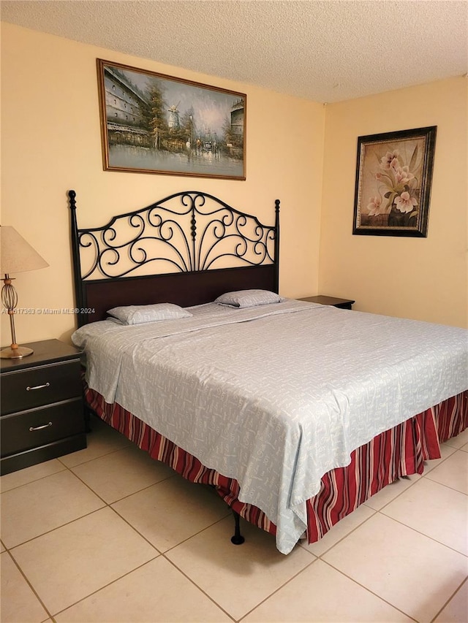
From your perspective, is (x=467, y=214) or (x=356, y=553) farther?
(x=467, y=214)

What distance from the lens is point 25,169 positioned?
2648 millimetres

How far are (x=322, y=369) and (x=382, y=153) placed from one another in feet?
8.56

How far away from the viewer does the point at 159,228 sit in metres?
3.31

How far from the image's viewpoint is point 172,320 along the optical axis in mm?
2979

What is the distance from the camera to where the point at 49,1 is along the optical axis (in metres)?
2.23

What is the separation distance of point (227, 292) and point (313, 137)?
174 centimetres

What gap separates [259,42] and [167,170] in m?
1.02

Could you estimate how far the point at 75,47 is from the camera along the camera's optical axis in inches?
108

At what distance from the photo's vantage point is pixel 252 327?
9.34ft

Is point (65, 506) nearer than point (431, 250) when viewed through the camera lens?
Yes

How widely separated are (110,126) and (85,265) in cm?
92

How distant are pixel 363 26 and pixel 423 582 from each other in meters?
2.74

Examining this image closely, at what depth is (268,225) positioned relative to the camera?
4.04 meters

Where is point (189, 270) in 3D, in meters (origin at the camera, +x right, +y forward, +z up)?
(-0.35, 3.51, 0.32)

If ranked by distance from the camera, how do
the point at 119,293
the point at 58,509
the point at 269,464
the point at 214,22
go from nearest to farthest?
the point at 269,464 < the point at 58,509 < the point at 214,22 < the point at 119,293

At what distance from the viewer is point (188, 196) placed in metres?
3.43

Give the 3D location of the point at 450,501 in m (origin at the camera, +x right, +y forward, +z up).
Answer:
(1.03, 2.15, -0.90)

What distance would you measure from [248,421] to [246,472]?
182mm

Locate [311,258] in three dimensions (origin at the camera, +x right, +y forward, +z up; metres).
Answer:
(0.77, 4.48, 0.53)

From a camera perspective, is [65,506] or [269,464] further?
[65,506]

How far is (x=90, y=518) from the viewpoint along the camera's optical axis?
2.04 meters

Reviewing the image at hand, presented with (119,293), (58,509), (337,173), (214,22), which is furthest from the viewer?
(337,173)
